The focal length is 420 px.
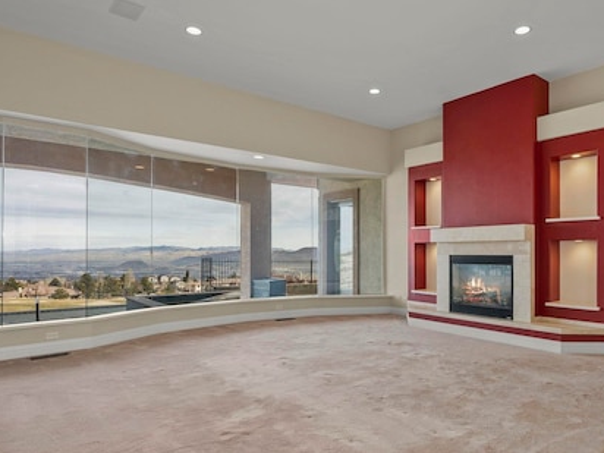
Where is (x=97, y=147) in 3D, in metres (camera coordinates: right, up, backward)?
(-2.90, 1.13, -6.69)

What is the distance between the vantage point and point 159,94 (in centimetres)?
632

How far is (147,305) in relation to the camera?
7004mm

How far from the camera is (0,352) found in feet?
17.6

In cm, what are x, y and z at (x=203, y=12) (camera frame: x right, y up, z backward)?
(-100, 225, -477)

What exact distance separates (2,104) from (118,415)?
13.0 ft

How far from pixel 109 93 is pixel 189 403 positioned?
4.27 m

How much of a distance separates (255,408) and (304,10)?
3.94 metres

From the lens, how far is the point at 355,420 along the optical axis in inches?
121

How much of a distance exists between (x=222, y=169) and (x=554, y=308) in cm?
613

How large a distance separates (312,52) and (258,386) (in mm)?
4058

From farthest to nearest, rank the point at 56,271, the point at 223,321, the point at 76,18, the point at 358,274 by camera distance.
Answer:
the point at 358,274, the point at 223,321, the point at 56,271, the point at 76,18

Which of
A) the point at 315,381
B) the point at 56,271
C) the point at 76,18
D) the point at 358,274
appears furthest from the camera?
the point at 358,274

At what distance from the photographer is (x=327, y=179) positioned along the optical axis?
29.5 ft

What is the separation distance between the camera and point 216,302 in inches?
298

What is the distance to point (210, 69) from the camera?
622 centimetres

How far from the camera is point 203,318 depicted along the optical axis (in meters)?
7.31

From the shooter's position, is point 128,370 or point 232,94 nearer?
point 128,370

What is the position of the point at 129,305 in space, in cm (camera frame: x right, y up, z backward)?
(-258, -124, -682)

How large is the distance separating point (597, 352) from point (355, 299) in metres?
4.63

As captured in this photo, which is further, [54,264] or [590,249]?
[54,264]

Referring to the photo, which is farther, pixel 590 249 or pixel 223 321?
pixel 223 321

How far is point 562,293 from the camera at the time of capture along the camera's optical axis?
18.2ft
